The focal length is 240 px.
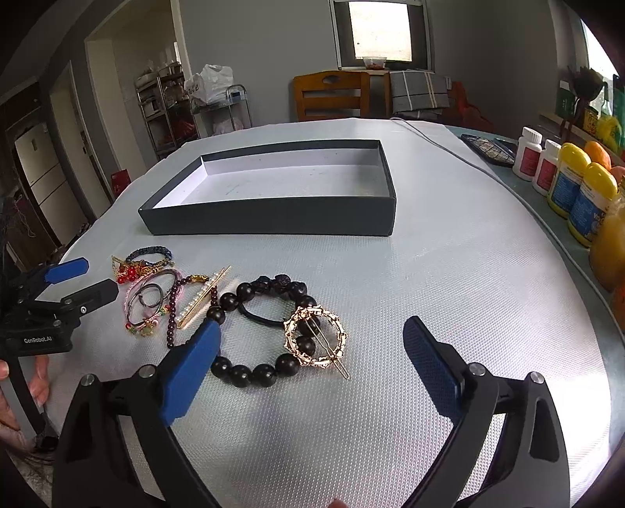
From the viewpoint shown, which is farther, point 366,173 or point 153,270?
point 366,173

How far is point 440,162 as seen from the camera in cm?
32.7

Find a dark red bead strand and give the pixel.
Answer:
(172,317)

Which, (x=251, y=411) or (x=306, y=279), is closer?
(x=251, y=411)

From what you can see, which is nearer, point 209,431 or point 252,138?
point 209,431

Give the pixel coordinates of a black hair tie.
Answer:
[254, 312]

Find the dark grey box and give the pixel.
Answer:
(273, 218)

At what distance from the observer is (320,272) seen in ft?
0.623

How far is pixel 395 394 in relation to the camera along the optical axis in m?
0.115

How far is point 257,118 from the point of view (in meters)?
1.234

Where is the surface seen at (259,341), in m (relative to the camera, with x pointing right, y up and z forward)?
(-0.034, -0.057, 0.151)

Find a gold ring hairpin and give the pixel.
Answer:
(316, 338)

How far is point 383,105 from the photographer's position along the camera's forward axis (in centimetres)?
100.3

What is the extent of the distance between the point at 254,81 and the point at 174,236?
1.269 m

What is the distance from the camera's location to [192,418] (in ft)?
0.366

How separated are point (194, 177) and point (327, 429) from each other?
0.382m

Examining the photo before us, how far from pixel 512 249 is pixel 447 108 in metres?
1.086

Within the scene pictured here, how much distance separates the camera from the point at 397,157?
0.348 m

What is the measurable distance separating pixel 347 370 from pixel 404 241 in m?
0.127

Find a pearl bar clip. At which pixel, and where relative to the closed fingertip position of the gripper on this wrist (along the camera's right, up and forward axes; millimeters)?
(200, 297), offset (-89, 4, 48)

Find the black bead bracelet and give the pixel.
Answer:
(258,376)

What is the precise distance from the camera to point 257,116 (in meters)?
1.224

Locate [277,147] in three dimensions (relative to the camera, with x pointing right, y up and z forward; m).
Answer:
(-0.048, 0.162, 0.331)
